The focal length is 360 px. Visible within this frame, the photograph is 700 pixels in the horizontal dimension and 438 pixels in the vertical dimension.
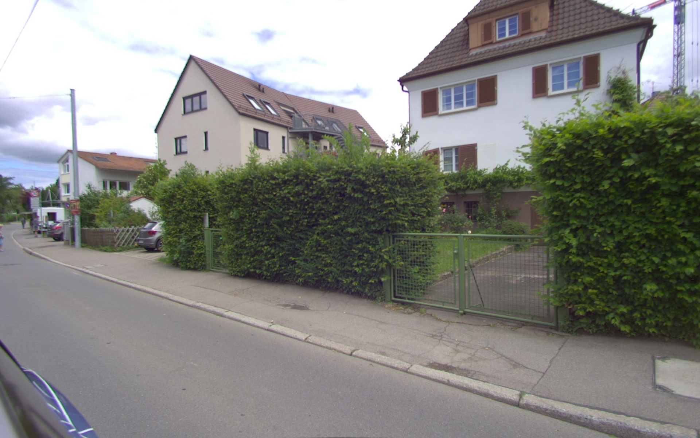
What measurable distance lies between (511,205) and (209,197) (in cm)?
1240

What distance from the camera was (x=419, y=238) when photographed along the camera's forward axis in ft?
19.5

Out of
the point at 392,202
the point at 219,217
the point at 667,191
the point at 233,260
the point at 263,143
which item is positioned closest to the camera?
the point at 667,191

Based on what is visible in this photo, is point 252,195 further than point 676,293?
Yes

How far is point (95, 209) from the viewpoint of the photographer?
2143 cm

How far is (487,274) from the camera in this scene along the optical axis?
859 centimetres

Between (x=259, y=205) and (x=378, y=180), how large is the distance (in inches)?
131

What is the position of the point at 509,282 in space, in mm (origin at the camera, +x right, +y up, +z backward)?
(3450, -1313, -7628)

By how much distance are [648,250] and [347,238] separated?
426 centimetres

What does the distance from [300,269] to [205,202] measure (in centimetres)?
457

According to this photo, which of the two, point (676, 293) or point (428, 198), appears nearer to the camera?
point (676, 293)

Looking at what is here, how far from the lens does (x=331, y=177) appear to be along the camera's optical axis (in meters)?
6.52

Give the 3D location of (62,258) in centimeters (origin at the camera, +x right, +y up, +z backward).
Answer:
(-1283, -179, -1654)

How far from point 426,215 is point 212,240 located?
657 cm

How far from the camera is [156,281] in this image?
9256mm

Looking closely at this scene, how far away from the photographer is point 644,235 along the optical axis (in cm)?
396

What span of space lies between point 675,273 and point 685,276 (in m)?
0.08

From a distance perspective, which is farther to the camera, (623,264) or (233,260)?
(233,260)

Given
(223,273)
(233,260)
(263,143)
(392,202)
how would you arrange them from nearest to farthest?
(392,202) < (233,260) < (223,273) < (263,143)

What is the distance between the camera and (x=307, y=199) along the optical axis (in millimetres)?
7079

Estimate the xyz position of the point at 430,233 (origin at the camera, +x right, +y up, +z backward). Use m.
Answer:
(1.62, -0.29, -6.88)

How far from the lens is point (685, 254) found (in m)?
3.78

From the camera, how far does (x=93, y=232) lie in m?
18.7
